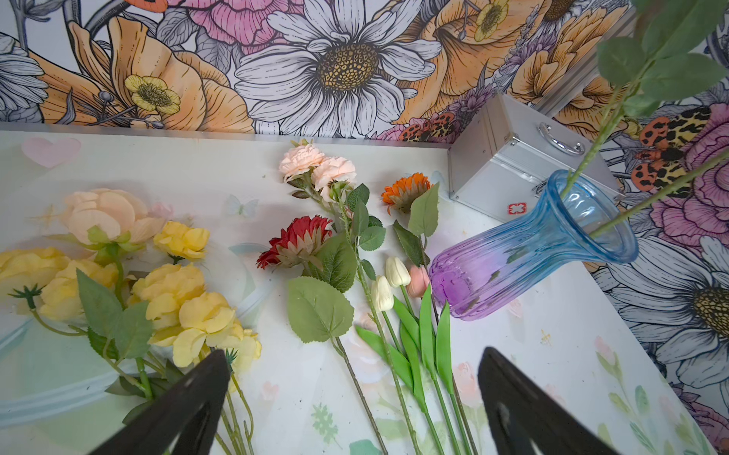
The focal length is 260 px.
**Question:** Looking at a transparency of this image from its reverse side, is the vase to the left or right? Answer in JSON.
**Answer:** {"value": "left"}

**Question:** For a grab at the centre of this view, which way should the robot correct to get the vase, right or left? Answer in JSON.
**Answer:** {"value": "right"}

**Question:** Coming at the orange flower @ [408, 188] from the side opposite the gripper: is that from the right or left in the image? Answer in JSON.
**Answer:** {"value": "right"}

